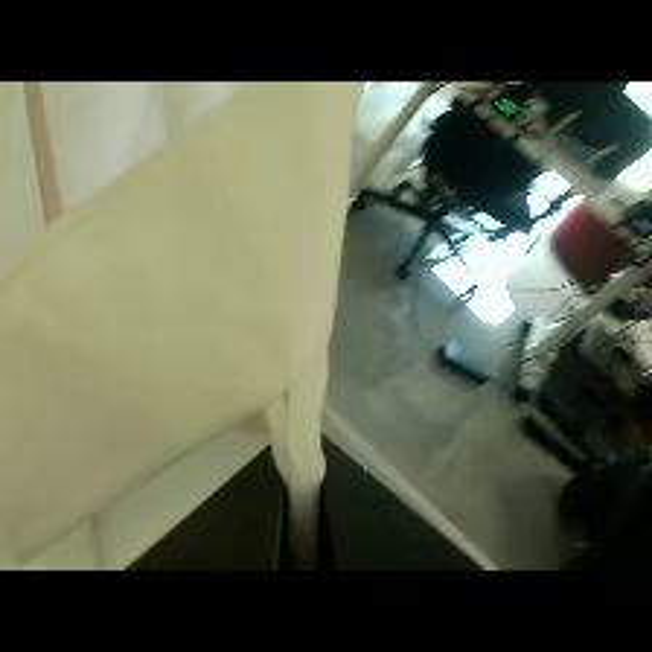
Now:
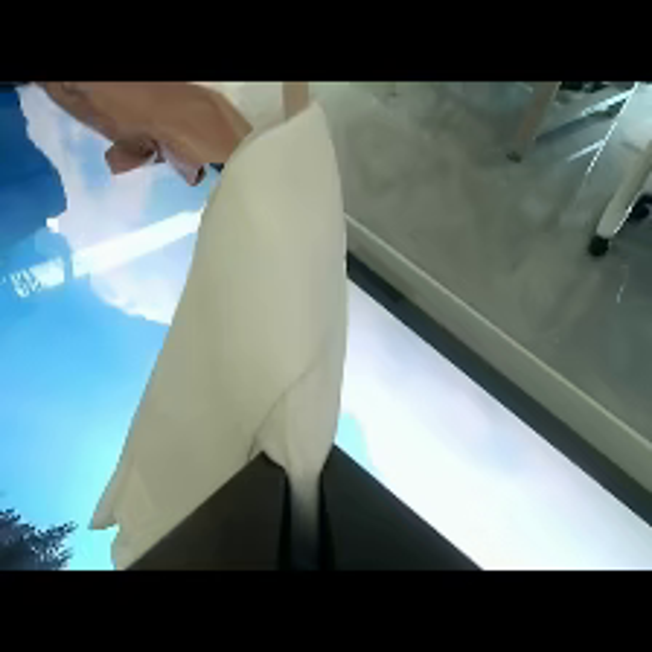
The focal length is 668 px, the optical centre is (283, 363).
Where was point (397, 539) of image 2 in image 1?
on the gripper
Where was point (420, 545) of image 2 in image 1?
on the gripper
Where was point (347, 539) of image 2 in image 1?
on the gripper
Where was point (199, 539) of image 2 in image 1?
on the gripper
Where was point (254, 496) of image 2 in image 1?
on the gripper
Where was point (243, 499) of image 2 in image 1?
on the gripper
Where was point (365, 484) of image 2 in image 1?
on the gripper
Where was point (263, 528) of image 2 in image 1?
on the gripper
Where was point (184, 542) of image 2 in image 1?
on the gripper
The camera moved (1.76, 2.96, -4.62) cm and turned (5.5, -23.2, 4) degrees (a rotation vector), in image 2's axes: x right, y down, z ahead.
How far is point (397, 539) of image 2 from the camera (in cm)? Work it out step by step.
In image 1: it moves with the camera, so can't triangulate
Depth ≈ 11.4 cm
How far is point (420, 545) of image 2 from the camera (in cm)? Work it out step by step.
In image 1: it moves with the camera, so can't triangulate
Depth ≈ 11.3 cm
